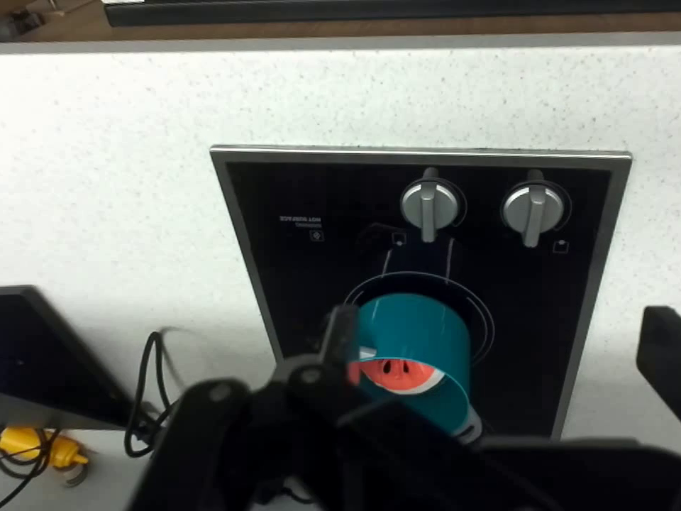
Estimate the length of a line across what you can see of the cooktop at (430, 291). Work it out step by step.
True size ≈ 29.8 cm
Endpoints: (253, 288), (595, 294)
Size in pixels = √((595 − 253)² + (294 − 288)²) = 342 px
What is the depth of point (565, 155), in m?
0.345
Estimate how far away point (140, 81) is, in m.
0.367
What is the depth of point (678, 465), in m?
0.089
